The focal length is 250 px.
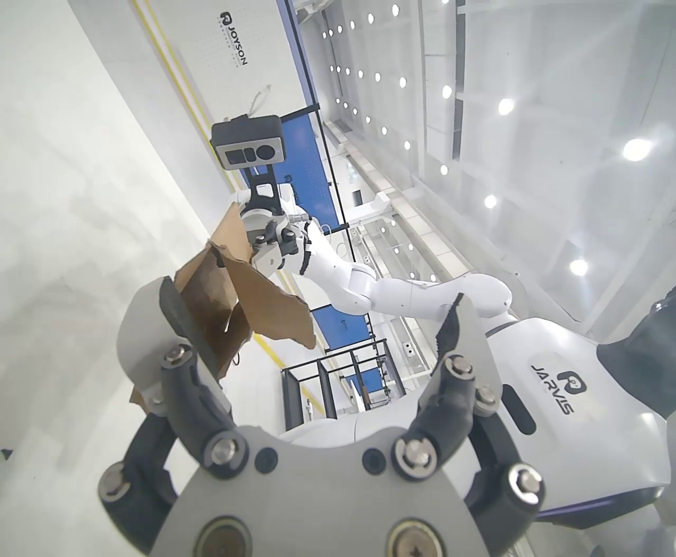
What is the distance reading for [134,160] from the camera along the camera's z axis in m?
0.39

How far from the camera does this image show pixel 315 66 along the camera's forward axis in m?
6.39

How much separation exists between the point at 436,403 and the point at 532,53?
494.6 cm

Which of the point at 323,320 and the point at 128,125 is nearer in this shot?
the point at 128,125

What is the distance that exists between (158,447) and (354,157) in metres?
7.87

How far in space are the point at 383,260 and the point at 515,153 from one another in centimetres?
355.7

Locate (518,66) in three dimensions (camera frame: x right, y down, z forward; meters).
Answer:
(2.673, -2.966, 3.154)

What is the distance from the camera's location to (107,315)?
270 mm

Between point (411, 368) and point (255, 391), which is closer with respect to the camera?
point (255, 391)

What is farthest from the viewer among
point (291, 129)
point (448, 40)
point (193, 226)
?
point (448, 40)

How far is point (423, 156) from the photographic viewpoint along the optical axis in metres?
5.53

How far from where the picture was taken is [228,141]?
0.742ft

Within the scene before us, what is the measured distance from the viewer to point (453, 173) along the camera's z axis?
5.00 metres

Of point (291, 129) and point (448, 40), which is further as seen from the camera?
point (448, 40)

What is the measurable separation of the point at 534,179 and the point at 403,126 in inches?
129.35

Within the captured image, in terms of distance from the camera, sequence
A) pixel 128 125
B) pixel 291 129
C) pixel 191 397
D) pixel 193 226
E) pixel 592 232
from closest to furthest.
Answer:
pixel 191 397
pixel 128 125
pixel 193 226
pixel 291 129
pixel 592 232

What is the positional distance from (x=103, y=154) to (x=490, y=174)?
532.2cm

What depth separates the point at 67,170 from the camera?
0.27 metres

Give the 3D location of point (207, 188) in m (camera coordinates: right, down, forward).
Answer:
(-1.037, -0.853, 2.232)

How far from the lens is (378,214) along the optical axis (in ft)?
22.36

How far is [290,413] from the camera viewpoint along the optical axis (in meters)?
2.27

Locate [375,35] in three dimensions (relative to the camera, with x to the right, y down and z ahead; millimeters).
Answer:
(1175, -5534, 5302)

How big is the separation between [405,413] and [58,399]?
0.46 m
